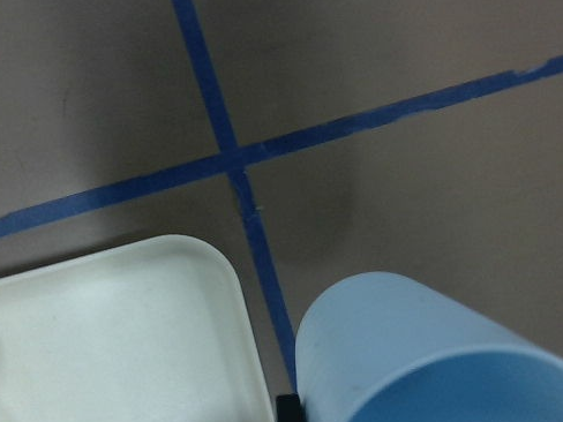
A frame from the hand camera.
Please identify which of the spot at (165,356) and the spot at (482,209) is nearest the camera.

the spot at (165,356)

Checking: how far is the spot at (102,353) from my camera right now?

10.8 inches

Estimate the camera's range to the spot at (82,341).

10.7 inches

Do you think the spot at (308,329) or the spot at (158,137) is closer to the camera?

the spot at (308,329)

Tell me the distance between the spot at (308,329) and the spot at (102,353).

5.7 inches

